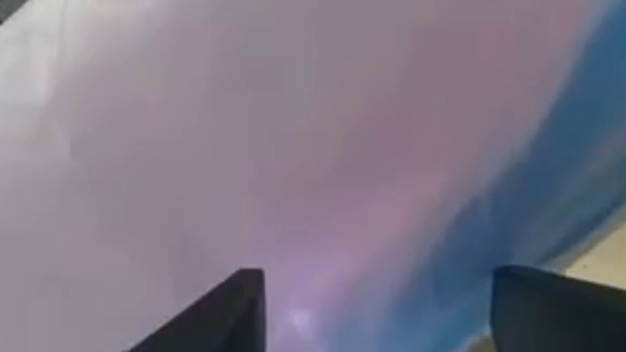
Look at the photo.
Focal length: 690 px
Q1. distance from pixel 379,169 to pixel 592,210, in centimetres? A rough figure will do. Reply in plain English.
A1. distance from pixel 379,169 to pixel 592,210 is roughly 4 cm

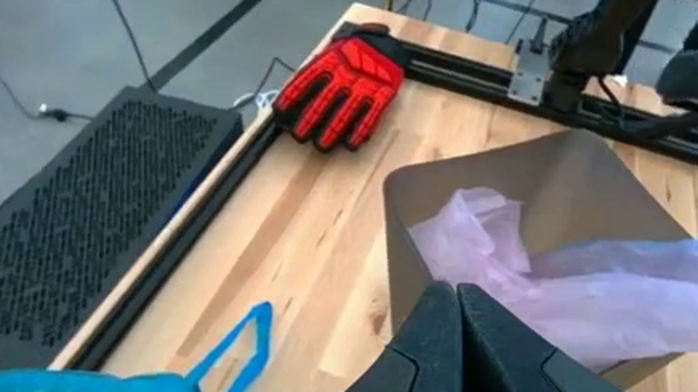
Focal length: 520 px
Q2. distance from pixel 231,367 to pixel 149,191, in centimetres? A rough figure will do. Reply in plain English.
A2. distance from pixel 231,367 to pixel 149,191 is roughly 50 cm

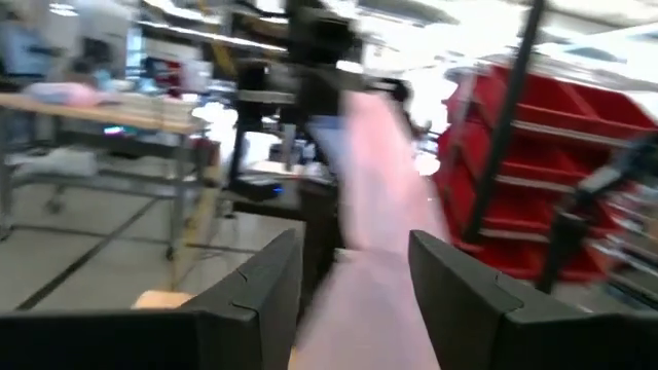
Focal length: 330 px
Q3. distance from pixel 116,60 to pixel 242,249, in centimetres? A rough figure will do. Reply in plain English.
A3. distance from pixel 116,60 to pixel 242,249 is roughly 267 cm

